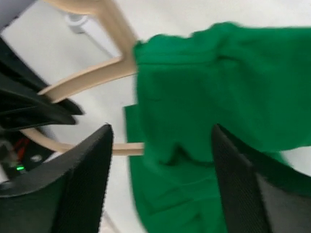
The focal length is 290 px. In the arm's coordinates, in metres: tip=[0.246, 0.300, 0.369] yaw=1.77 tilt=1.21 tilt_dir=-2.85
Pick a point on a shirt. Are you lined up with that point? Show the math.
Shirt: at (253, 92)
Going straight down, the gripper lands at: (183, 139)
Gap right in the image ≈ 0.050 m
Gap up in the image ≈ 0.024 m
Image right, in the arm's axes = (cos(yaw), sin(yaw)) = (cos(1.77), sin(1.77)) = (-0.198, 0.980)
Image up, in the arm's axes = (-sin(yaw), cos(yaw)) = (-0.980, -0.198)
Move = gap right × image right + gap up × image up = 0.050 × (-0.198, 0.980) + 0.024 × (-0.980, -0.198) = (-0.033, 0.044) m
Goal = tip + move = (0.246, 0.300) + (-0.033, 0.044) = (0.213, 0.344) m
Distance to move = √((-0.033)² + 0.044²) = 0.055 m
Lined up (within 0.02 m)? 0.055 ≥ 0.02, so no
